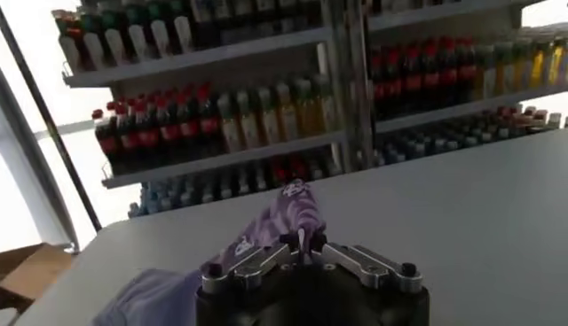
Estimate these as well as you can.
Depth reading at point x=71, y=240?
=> Around 184.5 cm.
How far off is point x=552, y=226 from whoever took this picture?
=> About 35.0 cm.
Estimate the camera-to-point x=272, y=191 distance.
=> Depth: 55.7 cm.
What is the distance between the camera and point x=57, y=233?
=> 183.3 cm.
